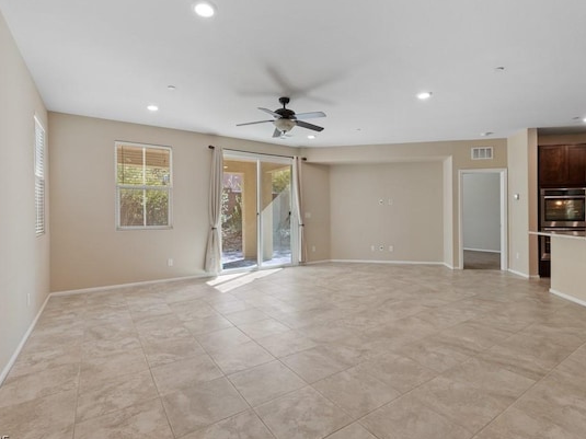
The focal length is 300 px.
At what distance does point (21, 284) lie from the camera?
305 cm

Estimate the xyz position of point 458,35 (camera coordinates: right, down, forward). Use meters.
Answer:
(1.45, -1.61, 2.62)

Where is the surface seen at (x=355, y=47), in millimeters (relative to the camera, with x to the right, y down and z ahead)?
(590, -1615, 2832)

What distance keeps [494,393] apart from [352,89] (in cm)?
341

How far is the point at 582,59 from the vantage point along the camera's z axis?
119 inches

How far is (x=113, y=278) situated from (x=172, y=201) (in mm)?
1634

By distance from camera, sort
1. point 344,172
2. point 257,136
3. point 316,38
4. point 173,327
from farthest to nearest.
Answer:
point 344,172, point 257,136, point 173,327, point 316,38

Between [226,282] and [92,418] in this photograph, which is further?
[226,282]

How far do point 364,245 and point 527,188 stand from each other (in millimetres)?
3555

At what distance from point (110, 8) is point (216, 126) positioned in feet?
10.5

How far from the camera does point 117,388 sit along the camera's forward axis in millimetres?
2241

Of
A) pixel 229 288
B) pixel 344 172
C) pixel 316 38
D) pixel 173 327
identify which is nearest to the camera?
pixel 316 38

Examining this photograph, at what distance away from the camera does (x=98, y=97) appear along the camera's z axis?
4.16 m

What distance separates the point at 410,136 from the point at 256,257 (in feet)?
13.8

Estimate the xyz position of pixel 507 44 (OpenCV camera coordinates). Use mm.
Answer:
(1988, -1619, 2761)

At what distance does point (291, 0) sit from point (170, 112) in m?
3.16

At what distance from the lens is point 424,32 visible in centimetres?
258

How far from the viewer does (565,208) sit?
5633 mm

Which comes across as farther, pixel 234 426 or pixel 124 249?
pixel 124 249

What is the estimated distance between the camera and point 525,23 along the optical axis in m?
2.45

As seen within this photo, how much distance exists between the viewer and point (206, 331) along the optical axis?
10.8ft

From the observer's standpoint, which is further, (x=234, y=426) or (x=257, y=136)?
(x=257, y=136)

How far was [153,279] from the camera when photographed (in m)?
5.54
